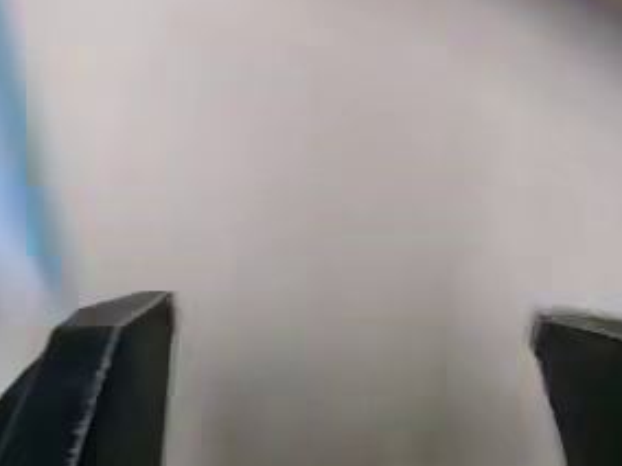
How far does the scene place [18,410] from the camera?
0.223 feet

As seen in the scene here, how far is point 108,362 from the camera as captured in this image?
0.242 ft

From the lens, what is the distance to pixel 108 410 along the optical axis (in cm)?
7.2

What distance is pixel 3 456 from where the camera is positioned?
64 millimetres
